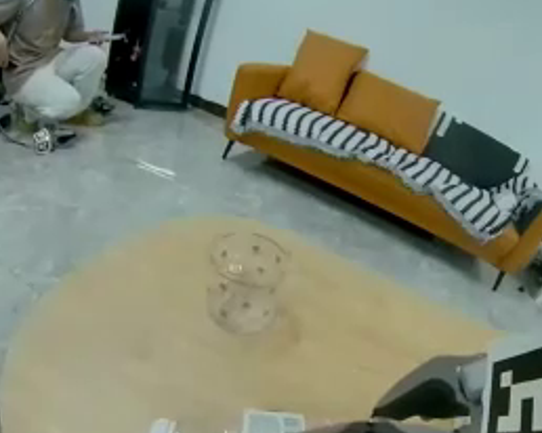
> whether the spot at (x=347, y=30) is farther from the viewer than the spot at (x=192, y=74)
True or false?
False.
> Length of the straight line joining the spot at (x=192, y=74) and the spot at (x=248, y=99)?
~3.0 ft.
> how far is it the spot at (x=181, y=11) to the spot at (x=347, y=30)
~3.6 ft.
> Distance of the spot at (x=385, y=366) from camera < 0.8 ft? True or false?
False.
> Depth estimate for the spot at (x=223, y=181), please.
~5.4 ft.
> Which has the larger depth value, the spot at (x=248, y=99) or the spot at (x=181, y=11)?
The spot at (x=181, y=11).
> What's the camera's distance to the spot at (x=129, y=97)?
~7.6 ft.
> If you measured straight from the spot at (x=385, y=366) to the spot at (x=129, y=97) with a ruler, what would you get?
~8.2 ft.
